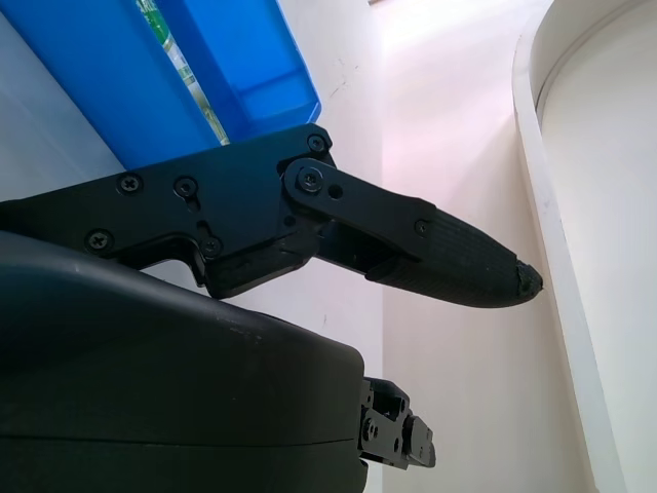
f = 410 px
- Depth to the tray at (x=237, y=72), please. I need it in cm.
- 32.9 centimeters.
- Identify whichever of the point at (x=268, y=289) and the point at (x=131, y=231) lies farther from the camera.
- The point at (x=268, y=289).
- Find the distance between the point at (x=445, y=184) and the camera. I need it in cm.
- 75.4 centimeters.
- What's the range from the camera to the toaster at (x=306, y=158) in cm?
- Not visible.
